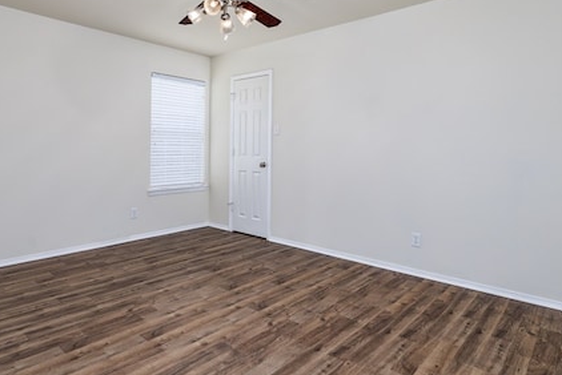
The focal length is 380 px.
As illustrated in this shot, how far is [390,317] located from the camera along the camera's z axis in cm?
285

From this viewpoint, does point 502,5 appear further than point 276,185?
No

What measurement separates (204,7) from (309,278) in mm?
2471

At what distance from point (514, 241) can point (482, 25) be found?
1790 millimetres

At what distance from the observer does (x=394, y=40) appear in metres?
3.65

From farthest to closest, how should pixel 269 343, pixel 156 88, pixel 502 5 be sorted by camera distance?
pixel 156 88, pixel 502 5, pixel 269 343

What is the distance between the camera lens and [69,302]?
112 inches

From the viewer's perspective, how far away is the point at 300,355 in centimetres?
230

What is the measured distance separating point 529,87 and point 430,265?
1717 mm

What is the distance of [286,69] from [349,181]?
5.12 feet

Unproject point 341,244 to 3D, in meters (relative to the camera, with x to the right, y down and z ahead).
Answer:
(0.64, 0.60, 4.23)

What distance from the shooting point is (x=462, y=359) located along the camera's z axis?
2356 millimetres

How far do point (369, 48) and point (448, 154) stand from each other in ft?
4.33

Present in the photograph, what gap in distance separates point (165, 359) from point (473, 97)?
309 centimetres

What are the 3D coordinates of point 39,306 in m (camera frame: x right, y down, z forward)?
(-1.80, 0.88, 2.75)

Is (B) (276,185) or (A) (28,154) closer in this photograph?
(A) (28,154)

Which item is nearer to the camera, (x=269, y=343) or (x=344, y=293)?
(x=269, y=343)

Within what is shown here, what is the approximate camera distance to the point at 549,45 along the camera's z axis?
292 cm

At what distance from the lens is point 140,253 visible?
4.12m

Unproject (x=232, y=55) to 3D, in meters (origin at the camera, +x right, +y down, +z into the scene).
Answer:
(-0.69, -1.85, 5.03)

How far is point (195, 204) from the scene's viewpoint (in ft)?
17.6

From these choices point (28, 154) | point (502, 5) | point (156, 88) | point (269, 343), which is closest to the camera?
point (269, 343)

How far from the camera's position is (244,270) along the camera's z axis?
3705 mm
